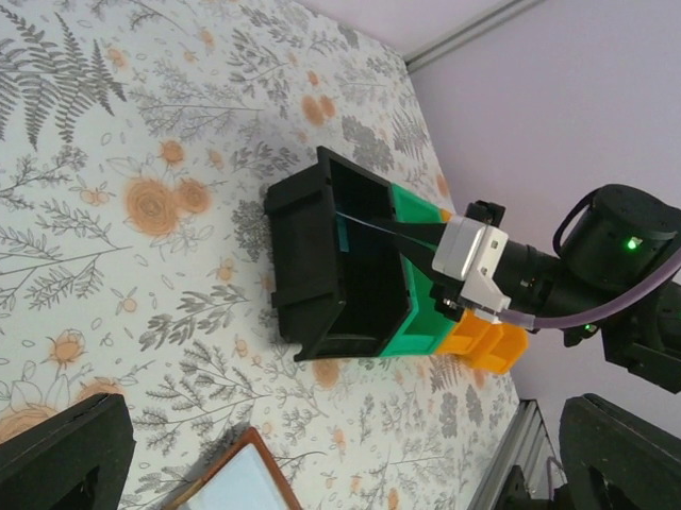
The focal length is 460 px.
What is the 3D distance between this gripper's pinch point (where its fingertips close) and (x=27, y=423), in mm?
231

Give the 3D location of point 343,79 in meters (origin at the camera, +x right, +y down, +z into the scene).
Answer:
(0.004, -0.250, 0.651)

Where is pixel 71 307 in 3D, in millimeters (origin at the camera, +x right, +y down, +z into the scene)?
(-163, 32, 277)

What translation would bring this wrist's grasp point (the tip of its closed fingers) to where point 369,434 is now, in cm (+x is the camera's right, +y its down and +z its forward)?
(2.9, 15.1, 38.1)

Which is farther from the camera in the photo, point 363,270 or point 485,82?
point 485,82

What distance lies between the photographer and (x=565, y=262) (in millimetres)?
350

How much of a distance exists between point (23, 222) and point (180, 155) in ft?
0.451

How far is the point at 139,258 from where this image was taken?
32.3cm

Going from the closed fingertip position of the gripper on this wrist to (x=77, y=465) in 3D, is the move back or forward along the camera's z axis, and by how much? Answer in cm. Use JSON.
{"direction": "back", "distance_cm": 1.8}

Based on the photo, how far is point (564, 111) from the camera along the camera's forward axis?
0.811m

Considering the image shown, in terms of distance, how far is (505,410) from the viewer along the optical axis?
796 millimetres

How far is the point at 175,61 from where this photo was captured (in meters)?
0.401

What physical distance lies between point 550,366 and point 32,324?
888mm

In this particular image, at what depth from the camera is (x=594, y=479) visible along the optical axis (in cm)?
8.3

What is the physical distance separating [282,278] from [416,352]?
20.3 cm

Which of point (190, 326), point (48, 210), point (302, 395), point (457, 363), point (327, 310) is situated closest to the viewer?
point (48, 210)

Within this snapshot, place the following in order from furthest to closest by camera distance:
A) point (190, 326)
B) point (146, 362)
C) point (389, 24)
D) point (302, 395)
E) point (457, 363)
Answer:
point (389, 24) → point (457, 363) → point (302, 395) → point (190, 326) → point (146, 362)

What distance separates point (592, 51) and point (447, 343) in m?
0.572

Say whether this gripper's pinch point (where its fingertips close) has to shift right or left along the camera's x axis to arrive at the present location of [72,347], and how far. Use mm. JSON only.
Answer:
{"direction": "left", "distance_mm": 161}

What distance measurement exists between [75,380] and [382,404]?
1.077 feet

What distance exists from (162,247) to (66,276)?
72 mm

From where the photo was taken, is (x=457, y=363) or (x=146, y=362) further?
(x=457, y=363)

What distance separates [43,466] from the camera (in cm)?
6.9

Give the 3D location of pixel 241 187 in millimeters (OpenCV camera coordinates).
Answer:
(-92, -62, 424)

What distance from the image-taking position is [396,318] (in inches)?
18.05

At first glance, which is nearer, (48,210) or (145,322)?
(48,210)

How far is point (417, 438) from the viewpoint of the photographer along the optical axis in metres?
0.546
